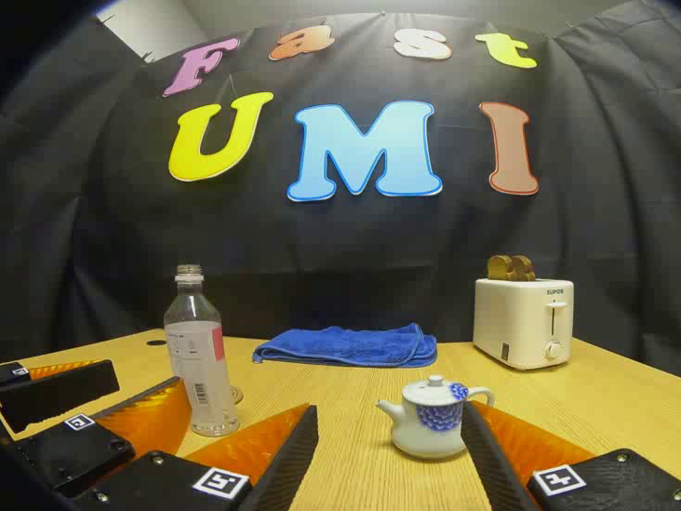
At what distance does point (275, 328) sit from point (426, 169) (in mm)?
546

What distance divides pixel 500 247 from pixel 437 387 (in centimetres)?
50.7

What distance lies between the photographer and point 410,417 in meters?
0.207

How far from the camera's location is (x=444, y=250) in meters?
0.621

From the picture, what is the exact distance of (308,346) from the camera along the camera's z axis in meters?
0.531

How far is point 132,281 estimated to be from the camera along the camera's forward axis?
25.91 inches

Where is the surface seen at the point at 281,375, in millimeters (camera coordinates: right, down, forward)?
(-103, 219, 444)

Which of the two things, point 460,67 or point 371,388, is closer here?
point 371,388

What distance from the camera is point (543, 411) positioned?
238 mm

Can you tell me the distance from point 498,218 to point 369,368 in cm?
47.3

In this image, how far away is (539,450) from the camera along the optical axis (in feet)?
0.227

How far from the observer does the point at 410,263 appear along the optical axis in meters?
0.629

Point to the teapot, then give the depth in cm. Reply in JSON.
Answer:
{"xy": [431, 417], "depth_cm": 19.7}

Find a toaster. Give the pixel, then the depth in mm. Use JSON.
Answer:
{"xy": [524, 320], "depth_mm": 377}

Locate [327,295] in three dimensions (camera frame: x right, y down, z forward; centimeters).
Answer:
(-2.9, 10.0, 65.6)

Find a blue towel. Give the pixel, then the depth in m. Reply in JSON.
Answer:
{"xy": [347, 345], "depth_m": 0.521}

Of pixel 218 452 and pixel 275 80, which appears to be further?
pixel 275 80

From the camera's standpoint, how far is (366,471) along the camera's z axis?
0.188m

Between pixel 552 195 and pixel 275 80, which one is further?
pixel 275 80

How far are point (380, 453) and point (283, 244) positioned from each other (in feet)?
1.756
